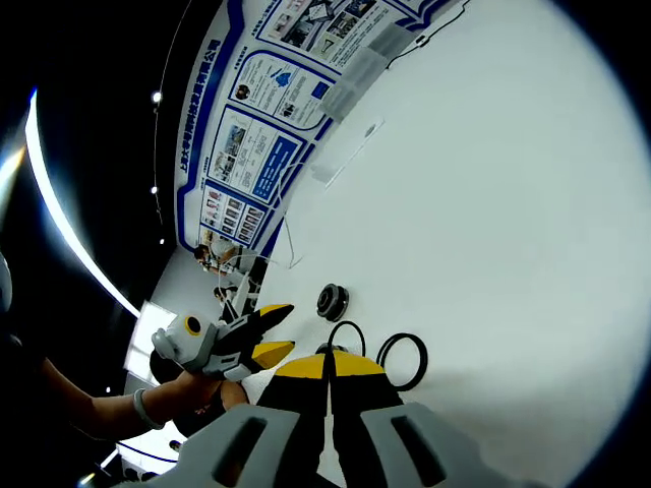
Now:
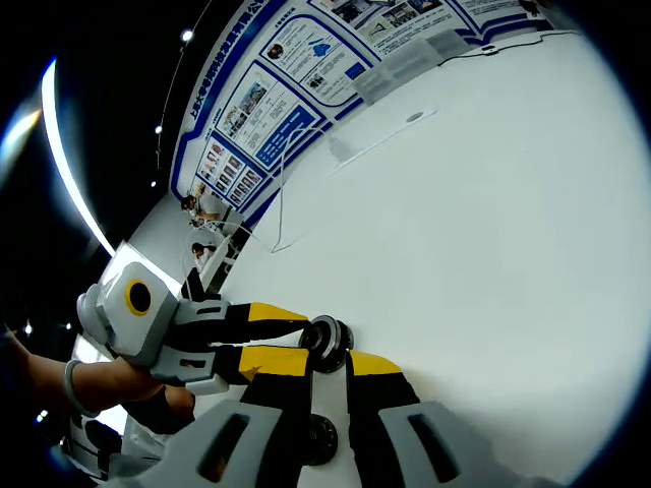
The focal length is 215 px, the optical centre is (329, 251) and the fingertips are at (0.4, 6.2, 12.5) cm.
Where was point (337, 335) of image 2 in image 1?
[337, 293]
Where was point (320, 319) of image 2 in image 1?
[328, 286]
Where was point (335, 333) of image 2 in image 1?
[335, 293]
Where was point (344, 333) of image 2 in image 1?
[341, 292]
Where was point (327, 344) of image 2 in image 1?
[333, 298]
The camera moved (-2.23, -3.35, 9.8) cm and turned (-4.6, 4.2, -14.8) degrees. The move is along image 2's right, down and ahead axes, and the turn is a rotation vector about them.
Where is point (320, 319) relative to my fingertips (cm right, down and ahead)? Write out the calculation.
Match in image 1: (328, 286)
Lens distortion: small
With the camera's turn undone = (328, 286) rotated by (4.6, -4.2, 14.8) degrees = (306, 265)
Shift in y = 265 - 319 = -54 px
Pixels from centre = 265 - 251 = 14 px
Depth = (focal length * move down - pixels from centre * move ahead) / shift = (215 * (-3.35) - 14 * 9.8) / (-54) = (-720.25 - 137.2) / (-54) = -857.45 / (-54) = 15.9 cm
Right of the camera ≈ -0.6 cm
Down from the camera ≈ 5.2 cm
From the fingertips = (right, down, depth) - fingertips = (-0.6, 5.2, 15.9) - (0.4, 6.2, 12.5) = (-1.0, -1.0, 3.4) cm
Would the fingertips close on that exact spot? no
